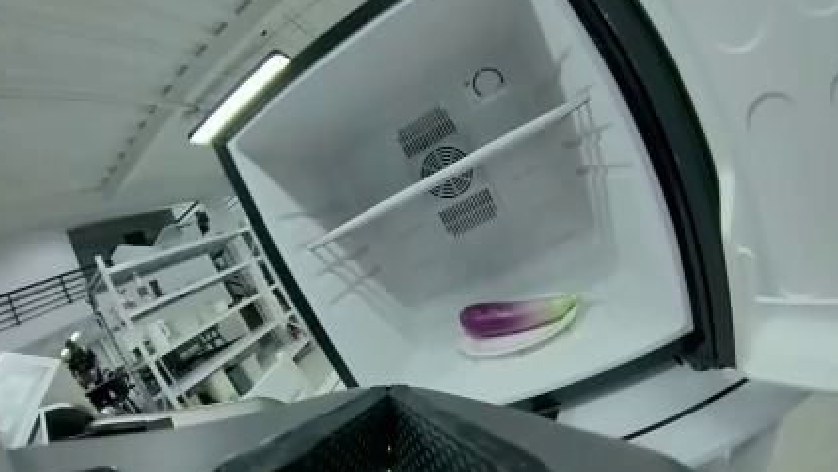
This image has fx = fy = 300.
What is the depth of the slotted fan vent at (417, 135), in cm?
48.0
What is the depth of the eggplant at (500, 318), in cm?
41.2
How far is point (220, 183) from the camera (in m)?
3.972
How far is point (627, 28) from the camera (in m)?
0.148
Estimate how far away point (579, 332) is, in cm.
32.2
